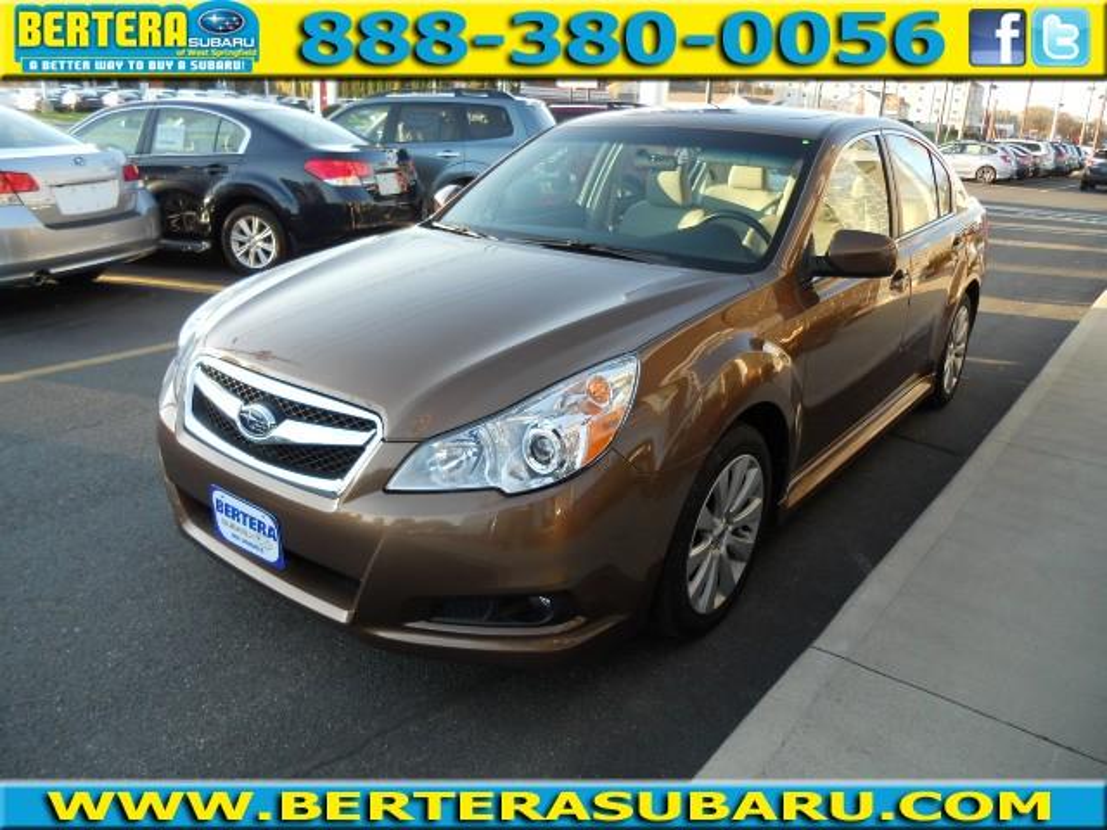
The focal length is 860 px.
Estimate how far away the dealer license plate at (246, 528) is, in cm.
221.1
